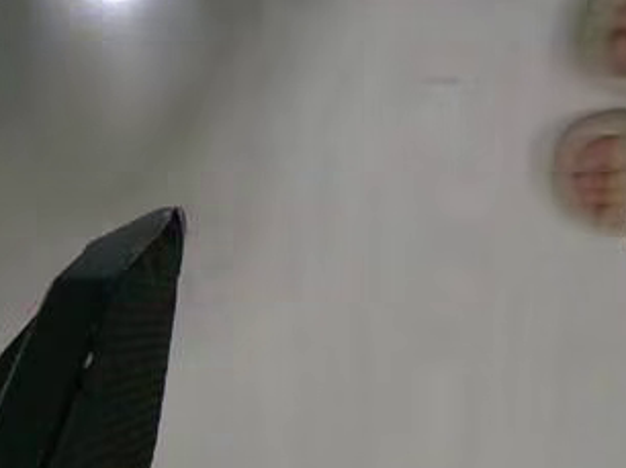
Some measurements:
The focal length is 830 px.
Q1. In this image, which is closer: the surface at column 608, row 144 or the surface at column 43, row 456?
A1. surface at column 43, row 456

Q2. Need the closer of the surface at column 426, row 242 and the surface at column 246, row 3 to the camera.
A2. surface at column 246, row 3

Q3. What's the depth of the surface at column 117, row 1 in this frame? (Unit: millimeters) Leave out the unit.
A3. 569

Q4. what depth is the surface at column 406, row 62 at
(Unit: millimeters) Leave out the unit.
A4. 615

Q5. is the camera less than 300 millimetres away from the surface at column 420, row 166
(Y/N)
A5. N

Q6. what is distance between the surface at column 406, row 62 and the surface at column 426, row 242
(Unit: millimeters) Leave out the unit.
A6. 152

